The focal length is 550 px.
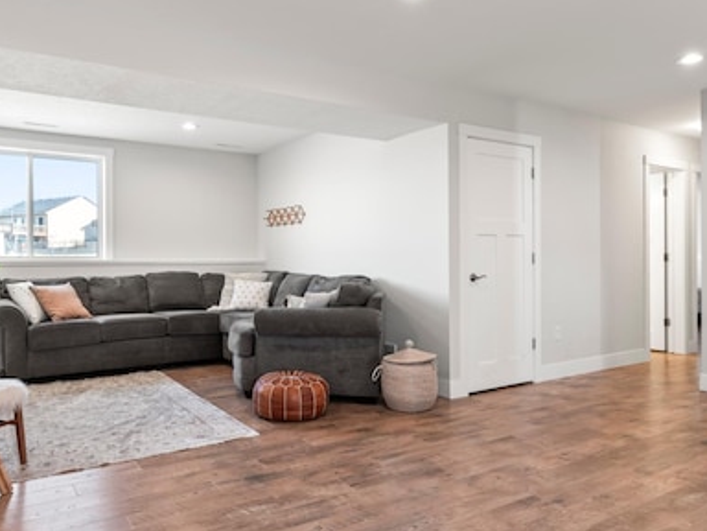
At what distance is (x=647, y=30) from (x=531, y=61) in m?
0.71

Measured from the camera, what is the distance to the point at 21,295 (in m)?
4.96

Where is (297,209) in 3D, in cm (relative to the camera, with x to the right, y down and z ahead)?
(-68, -67, 643)

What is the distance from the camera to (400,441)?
3.30 metres

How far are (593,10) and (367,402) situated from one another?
2.96 m

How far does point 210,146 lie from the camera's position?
6.72 m

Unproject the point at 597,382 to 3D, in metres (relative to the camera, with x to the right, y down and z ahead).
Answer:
(2.09, 1.00, 4.90)

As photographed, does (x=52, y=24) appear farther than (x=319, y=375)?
No

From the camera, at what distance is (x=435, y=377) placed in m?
4.05

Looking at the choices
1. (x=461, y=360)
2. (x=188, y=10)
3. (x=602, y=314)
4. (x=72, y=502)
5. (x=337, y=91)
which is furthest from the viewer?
(x=602, y=314)

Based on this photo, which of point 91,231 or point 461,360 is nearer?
point 461,360

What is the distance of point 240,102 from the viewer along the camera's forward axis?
11.4ft

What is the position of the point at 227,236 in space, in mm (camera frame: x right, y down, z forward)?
(-1681, -380, 7160)

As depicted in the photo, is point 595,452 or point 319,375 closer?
point 595,452

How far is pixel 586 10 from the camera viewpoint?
9.86ft

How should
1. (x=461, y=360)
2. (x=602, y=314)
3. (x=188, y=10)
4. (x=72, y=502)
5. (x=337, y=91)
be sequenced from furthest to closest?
1. (x=602, y=314)
2. (x=461, y=360)
3. (x=337, y=91)
4. (x=188, y=10)
5. (x=72, y=502)

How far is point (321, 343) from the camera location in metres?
4.21

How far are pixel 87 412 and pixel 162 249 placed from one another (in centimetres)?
322

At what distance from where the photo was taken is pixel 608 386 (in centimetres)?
476

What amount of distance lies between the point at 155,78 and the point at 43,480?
216 cm

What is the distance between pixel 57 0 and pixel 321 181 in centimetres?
350

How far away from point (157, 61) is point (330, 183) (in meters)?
2.95

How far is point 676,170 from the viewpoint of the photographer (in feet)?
20.5
